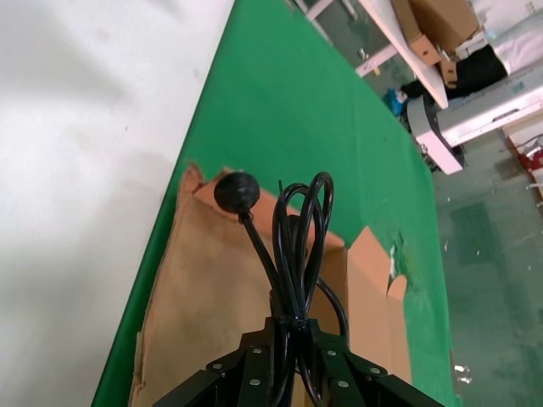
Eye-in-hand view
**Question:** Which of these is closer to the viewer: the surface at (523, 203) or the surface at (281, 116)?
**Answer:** The surface at (281, 116).

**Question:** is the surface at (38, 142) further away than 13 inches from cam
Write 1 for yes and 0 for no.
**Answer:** 0

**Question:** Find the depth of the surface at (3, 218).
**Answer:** About 8 inches.

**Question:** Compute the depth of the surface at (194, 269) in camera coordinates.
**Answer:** About 11 inches.

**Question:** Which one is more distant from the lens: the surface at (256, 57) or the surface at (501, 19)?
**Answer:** The surface at (501, 19).

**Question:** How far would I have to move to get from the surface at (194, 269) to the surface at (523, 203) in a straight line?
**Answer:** About 263 inches.

